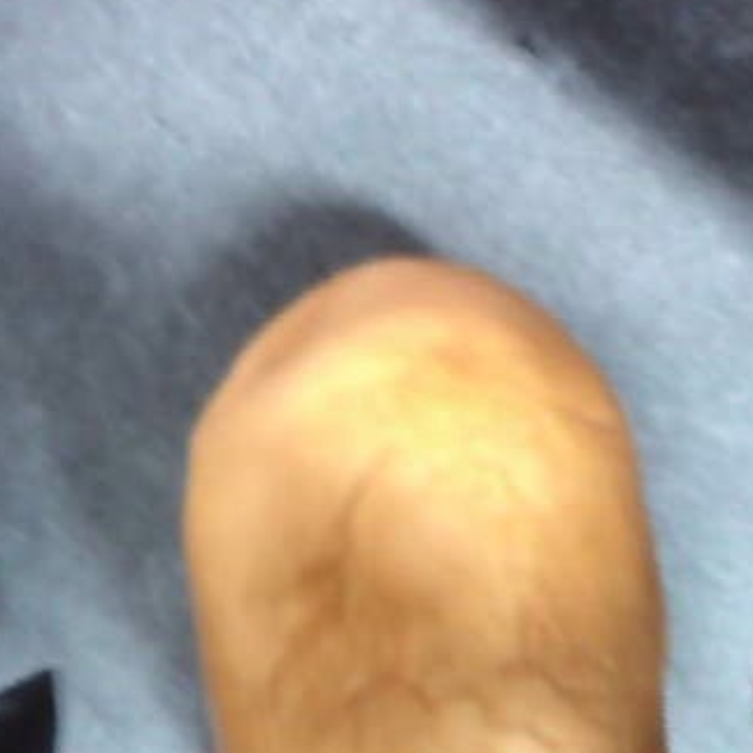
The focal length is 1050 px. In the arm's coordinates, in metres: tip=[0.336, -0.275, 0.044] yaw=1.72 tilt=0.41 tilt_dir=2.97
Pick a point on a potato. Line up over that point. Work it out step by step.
Potato: at (433, 651)
Going straight down, the gripper lands at: (412, 700)
Gap right in the image ≈ -0.001 m
Gap up in the image ≈ 0.009 m
Image right, in the arm's axes = (cos(yaw), sin(yaw)) = (cos(1.72), sin(1.72)) = (-0.149, 0.989)
Image up, in the arm's axes = (-sin(yaw), cos(yaw)) = (-0.989, -0.149)
Move = gap right × image right + gap up × image up = -0.001 × (-0.149, 0.989) + 0.009 × (-0.989, -0.149) = (-0.009, -0.002) m
Target = tip + move = (0.336, -0.275) + (-0.009, -0.002) = (0.327, -0.277) m
Distance to move = √((-0.009)² + (-0.002)²) = 0.009 m
Lined up before the move (within 0.02 m)? 0.009 < 0.02, so yes
